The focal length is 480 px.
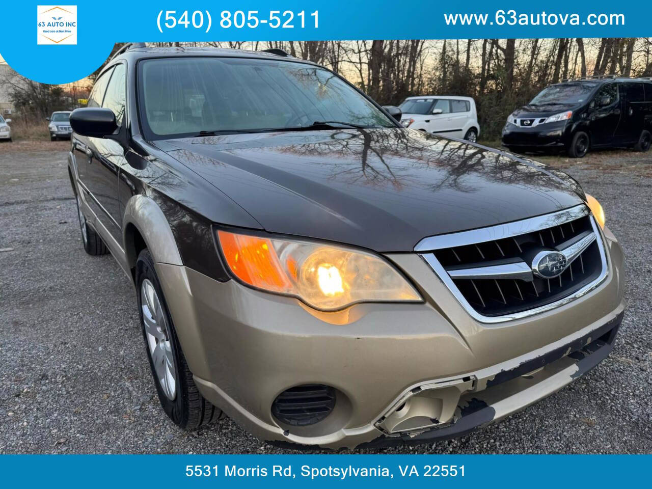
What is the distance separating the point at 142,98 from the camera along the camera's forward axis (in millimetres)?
2500

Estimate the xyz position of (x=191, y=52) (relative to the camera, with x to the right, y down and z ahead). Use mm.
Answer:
(-825, -1178, 2916)

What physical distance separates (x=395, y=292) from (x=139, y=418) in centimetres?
136

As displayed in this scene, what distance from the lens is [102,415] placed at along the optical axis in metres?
2.09

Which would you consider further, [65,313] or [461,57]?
[461,57]

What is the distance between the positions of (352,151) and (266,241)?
85 centimetres

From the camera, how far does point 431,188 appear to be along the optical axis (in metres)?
1.68

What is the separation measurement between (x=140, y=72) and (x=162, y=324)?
1528 millimetres

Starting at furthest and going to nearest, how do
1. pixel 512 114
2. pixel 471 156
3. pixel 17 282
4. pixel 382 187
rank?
pixel 512 114 > pixel 17 282 > pixel 471 156 > pixel 382 187

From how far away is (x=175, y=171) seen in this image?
1856 mm

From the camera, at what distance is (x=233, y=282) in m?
1.41

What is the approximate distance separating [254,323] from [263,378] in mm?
167

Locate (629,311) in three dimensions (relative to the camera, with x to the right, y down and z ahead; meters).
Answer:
(1.87, 0.42, 2.94)

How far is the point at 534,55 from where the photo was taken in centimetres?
1592

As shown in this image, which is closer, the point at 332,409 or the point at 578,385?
the point at 332,409

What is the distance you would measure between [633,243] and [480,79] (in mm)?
13607

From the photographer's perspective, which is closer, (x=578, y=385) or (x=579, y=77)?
(x=578, y=385)

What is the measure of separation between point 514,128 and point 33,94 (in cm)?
2883

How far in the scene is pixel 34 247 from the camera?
4625 millimetres

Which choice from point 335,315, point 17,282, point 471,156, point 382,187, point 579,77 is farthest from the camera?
point 579,77

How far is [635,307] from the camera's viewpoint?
2.99 meters

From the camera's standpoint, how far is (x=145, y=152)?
2.14 metres

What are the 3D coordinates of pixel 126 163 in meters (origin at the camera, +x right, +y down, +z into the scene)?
(-0.97, -0.39, 2.31)
